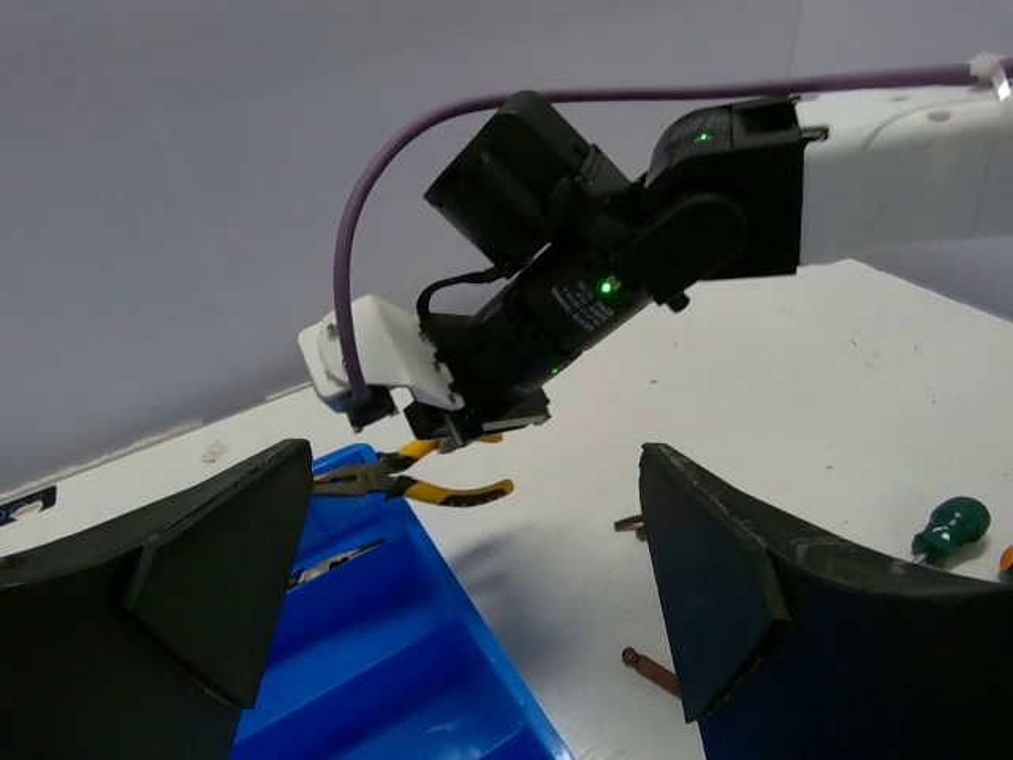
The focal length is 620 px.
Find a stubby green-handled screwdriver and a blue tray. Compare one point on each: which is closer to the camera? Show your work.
Stubby green-handled screwdriver: pixel (958, 523), depth ≈ 45.8 cm
Blue tray: pixel (388, 668), depth ≈ 39.1 cm
Compare the depths: 39.1 < 45.8
Closer: blue tray
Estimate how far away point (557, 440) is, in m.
0.609
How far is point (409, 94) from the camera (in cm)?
64.0
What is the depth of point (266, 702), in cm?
42.5
